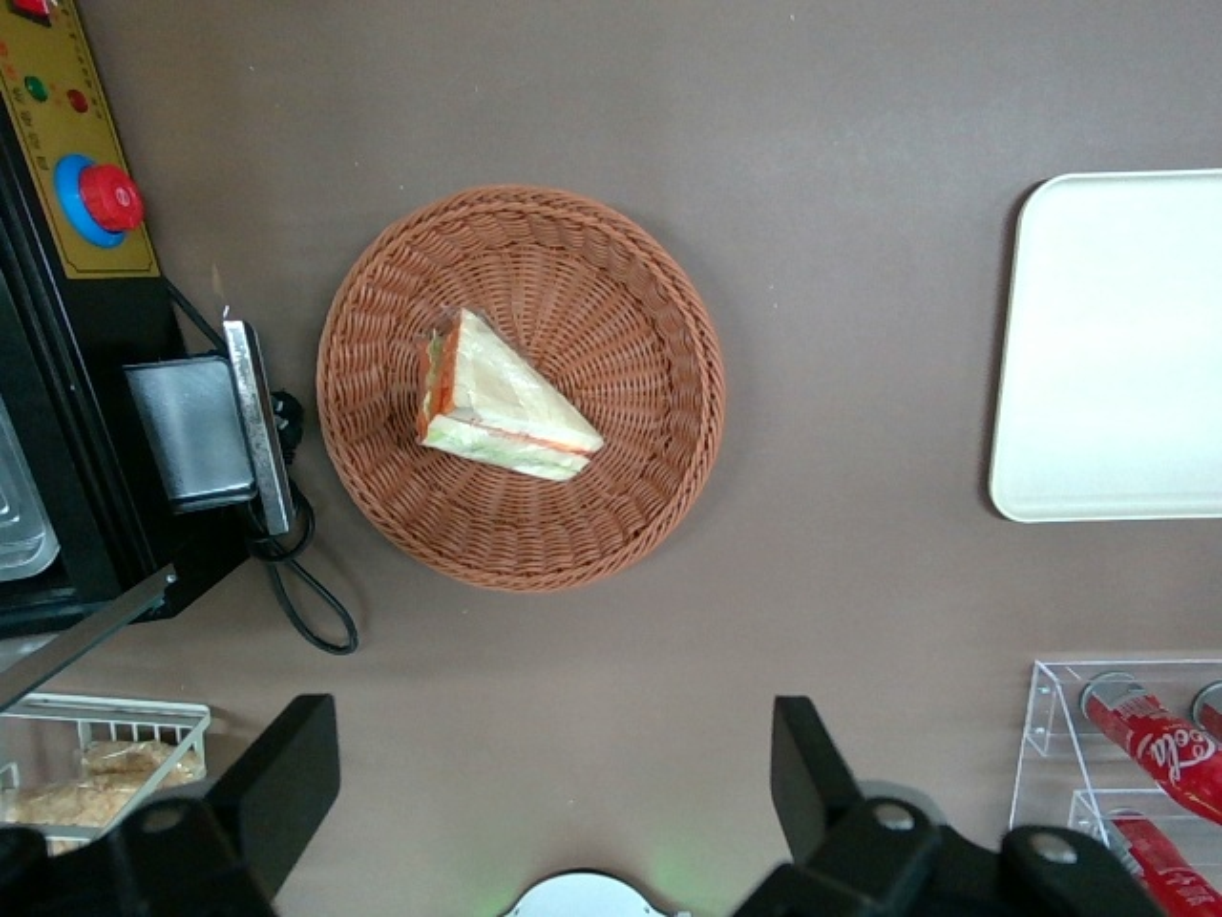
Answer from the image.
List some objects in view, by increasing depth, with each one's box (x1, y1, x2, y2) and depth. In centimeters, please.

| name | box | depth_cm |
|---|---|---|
| sandwich | [418, 309, 603, 481] | 46.8 |
| black machine | [0, 0, 248, 638] | 47.1 |
| clear plastic bin | [0, 399, 59, 581] | 50.2 |
| red soda can | [1081, 672, 1222, 823] | 52.9 |
| wicker basket | [317, 185, 724, 592] | 54.7 |
| white tray | [991, 170, 1222, 522] | 57.6 |
| packaged bread | [0, 741, 204, 827] | 62.6 |
| red soda can | [1106, 810, 1222, 917] | 63.8 |
| clear plastic bin | [1010, 659, 1222, 886] | 67.1 |
| white wire basket | [0, 693, 210, 852] | 67.3 |

